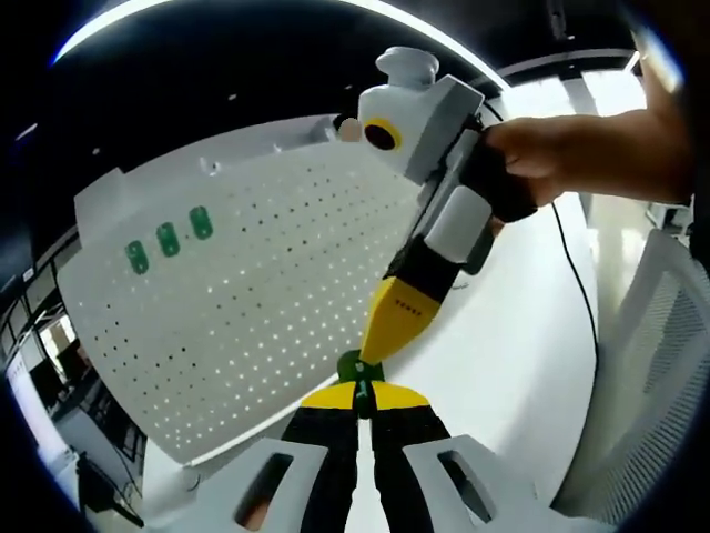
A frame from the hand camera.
**Question:** Can you measure the surface at (387,314) to the white pegboard at (255,289)? No need to be exact.
**Answer:** 261 mm

**Question:** Let me know the depth of the green hook assembly at (356,366). No need to be exact.
**Answer:** 119 mm

**Question:** Can you tell how far the white pegboard at (255,289) is from the camera? No need to be exact.
**Answer:** 303 mm

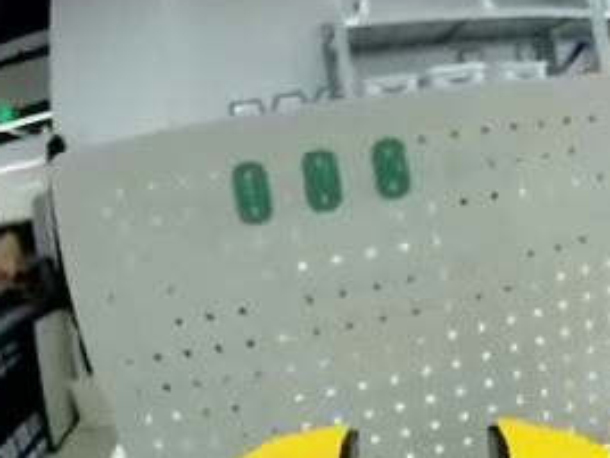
**Question:** Can you measure the surface at (199,260) to the white pegboard at (431,295)? No need to be exact.
**Answer:** 178 mm

**Question:** Let me know the depth of the surface at (142,108). No need to be exact.
**Answer:** 2648 mm

**Question:** Can you tell how far the white pegboard at (431,295) is from the camera? No need to be exact.
**Answer:** 360 mm

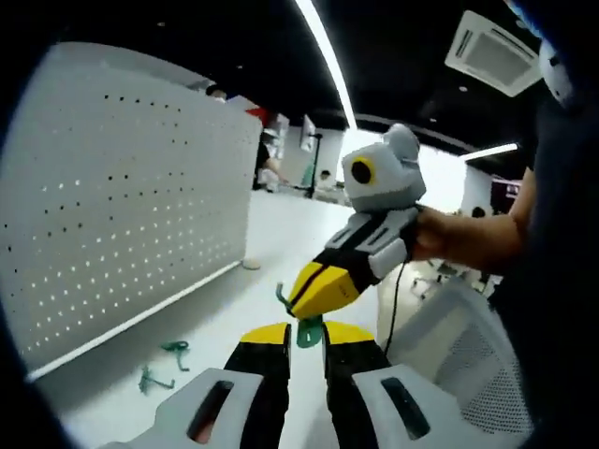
**Question:** Can you measure the surface at (449,148) to the surface at (356,287)? No need to be exact.
**Answer:** 5761 mm

**Question:** Let me know the depth of the surface at (150,166). No need to be exact.
**Answer:** 208 mm

**Question:** Can you tell how far the surface at (324,82) is from the camera? No need to be exact.
**Answer:** 2963 mm

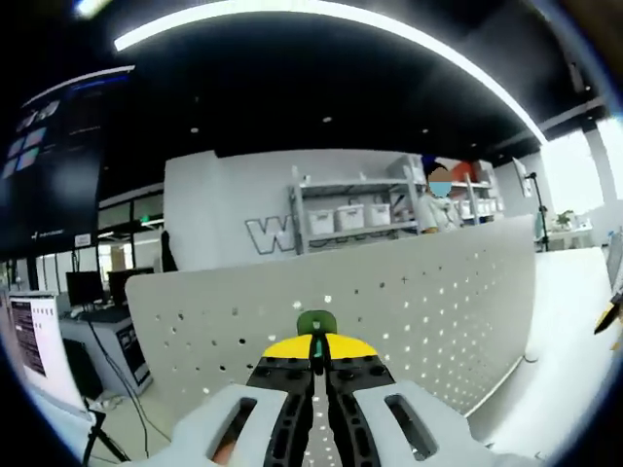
**Question:** Can you measure the white perforated mounting plate at (409,316) to the small green hook at (316,322)? No need to be exact.
**Answer:** 116 mm

**Question:** Let me know the depth of the white perforated mounting plate at (409,316). No need to be exact.
**Answer:** 181 mm

**Question:** Can you tell how far the surface at (333,78) is from the camera? No need to be exact.
**Answer:** 1623 mm

